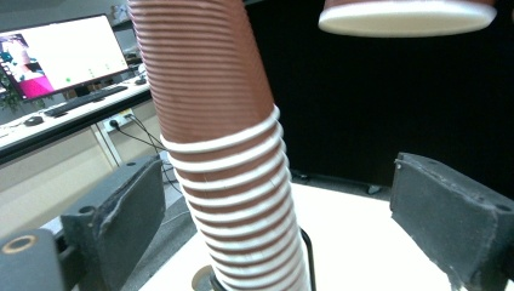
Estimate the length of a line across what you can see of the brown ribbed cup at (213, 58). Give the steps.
Actual span ≈ 6.8 cm
Opposite edges: (148, 76), (256, 47)
Span in the image = √((256 - 148)² + (76 - 47)²) = 112 px
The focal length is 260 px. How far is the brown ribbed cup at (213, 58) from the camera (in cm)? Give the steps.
Depth = focal length × actual span / span in the image = 260 × 6.8 / 112 = 15.8 cm
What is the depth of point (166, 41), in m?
0.143
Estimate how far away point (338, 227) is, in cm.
42.2
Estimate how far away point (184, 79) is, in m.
0.148
